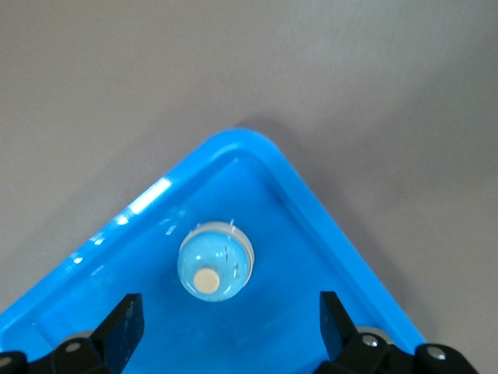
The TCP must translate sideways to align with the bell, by 0.015 m left.
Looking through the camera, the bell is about 0.226 m away.
